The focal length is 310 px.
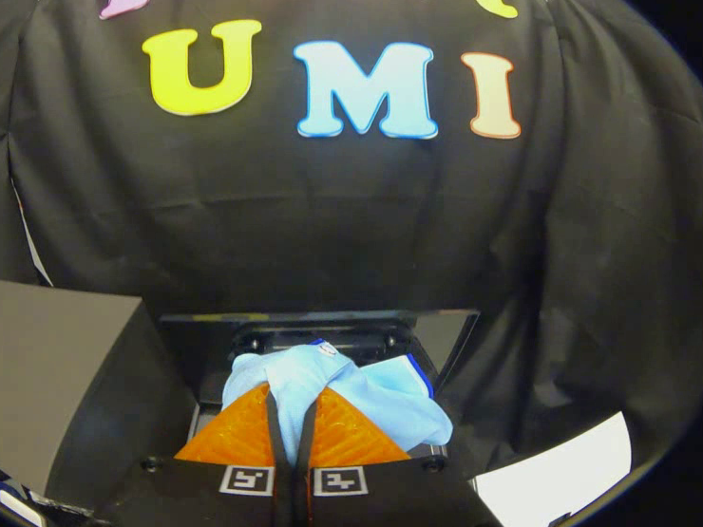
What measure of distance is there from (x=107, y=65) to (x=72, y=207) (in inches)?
19.51

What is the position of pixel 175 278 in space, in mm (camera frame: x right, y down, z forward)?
(-536, 56, 845)

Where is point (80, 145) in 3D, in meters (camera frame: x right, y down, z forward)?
(-0.727, -0.382, 0.550)

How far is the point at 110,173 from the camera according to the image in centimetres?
63.4

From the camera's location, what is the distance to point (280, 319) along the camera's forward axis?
0.320 m

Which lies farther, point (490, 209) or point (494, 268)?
point (494, 268)

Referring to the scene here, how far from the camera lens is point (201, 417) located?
1.269ft

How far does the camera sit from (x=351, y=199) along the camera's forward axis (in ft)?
2.670

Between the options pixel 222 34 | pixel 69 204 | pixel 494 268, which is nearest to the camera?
pixel 222 34

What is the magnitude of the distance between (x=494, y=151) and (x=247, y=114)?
2.269 ft

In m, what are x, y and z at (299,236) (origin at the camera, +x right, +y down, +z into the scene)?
(-0.142, -0.084, 0.848)

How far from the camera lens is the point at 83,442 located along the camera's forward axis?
149 mm

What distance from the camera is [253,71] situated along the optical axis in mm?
613

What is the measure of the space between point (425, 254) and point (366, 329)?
64.1cm

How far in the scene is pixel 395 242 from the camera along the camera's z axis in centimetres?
89.4

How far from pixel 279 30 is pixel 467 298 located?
1.120m

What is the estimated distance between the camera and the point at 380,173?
0.785 meters

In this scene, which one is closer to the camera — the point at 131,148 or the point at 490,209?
the point at 131,148

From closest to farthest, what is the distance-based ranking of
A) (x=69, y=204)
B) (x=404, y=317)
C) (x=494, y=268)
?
(x=404, y=317)
(x=69, y=204)
(x=494, y=268)

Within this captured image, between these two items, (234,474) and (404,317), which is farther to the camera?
(404,317)

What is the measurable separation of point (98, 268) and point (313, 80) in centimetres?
90.0

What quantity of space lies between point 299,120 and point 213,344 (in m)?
0.643

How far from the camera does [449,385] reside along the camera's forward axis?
1234 millimetres
